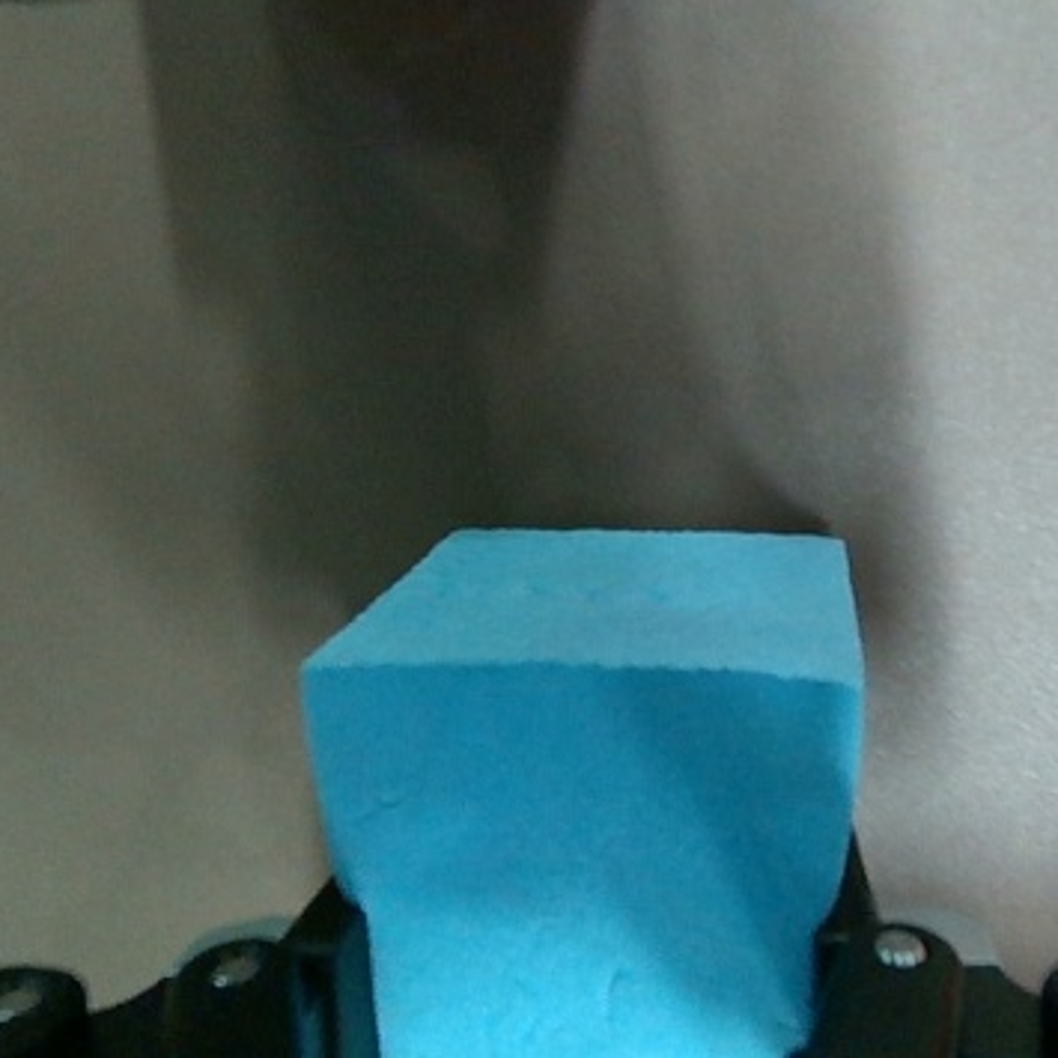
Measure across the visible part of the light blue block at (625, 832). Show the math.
Real span ≈ 5.4 cm
Opposite edges: (329, 832), (847, 832)
Span in the image = 847 - 329 = 518 px
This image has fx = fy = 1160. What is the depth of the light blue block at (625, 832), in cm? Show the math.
Depth = focal length * real span / span in the image = 1160 * 5.4 / 518 = 12.1 cm
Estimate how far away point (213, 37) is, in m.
0.18
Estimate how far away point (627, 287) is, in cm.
17.7
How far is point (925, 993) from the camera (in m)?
0.11
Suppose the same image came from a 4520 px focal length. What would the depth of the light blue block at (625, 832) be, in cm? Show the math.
Depth = focal length * real span / span in the image = 4520 * 5.4 / 518 = 47.1 cm
